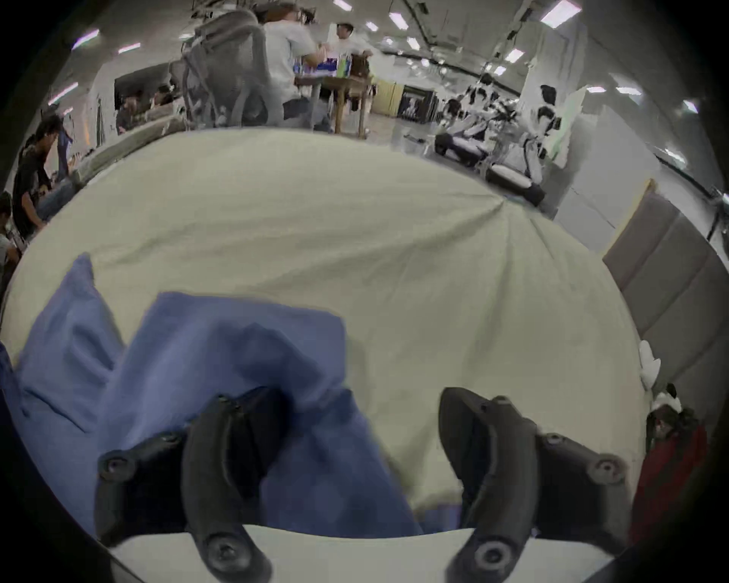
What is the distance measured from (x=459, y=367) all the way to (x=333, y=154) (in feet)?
1.447

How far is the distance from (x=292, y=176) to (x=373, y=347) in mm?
285

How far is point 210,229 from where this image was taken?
187mm

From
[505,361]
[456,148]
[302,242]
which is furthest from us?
[456,148]

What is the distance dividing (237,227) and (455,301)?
22.5cm

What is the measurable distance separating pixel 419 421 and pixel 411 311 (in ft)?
0.266

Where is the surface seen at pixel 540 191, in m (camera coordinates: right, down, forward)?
(1.904, -1.081, 1.657)

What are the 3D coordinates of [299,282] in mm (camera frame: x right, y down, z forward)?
(-51, -7, 163)

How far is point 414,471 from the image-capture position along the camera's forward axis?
0.092 meters

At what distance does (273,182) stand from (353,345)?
0.263 metres

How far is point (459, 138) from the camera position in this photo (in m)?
2.348

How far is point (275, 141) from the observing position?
0.427 meters

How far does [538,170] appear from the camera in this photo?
5.236ft

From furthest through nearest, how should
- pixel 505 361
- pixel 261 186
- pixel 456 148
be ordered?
pixel 456 148, pixel 261 186, pixel 505 361

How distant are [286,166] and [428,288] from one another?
12.39 inches

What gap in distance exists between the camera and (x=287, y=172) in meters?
0.298

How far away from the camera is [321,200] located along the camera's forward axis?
25.0 cm

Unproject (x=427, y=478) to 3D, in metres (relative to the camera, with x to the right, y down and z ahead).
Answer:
(0.036, 0.106, 0.090)

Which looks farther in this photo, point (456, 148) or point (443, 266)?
point (456, 148)

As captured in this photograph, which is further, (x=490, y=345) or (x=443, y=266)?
(x=443, y=266)

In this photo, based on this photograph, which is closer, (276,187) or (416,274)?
(416,274)

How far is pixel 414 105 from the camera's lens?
4.798m

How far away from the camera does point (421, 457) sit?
9.8 cm
